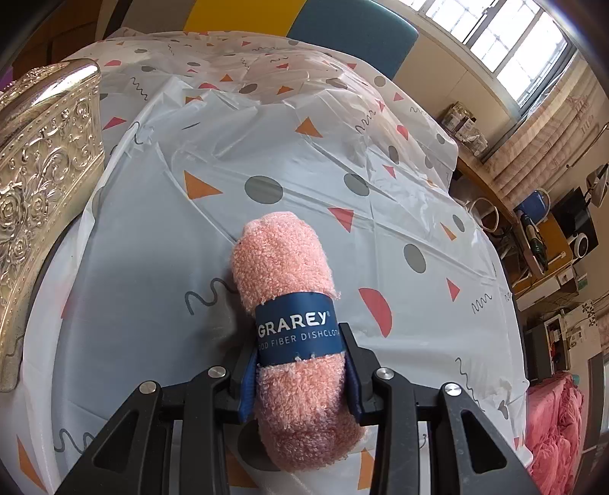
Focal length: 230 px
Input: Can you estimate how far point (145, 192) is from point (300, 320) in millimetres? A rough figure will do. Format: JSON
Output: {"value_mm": 139}
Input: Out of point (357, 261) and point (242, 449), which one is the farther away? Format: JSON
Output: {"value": "point (357, 261)"}
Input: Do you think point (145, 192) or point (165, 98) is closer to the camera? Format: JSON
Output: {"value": "point (145, 192)"}
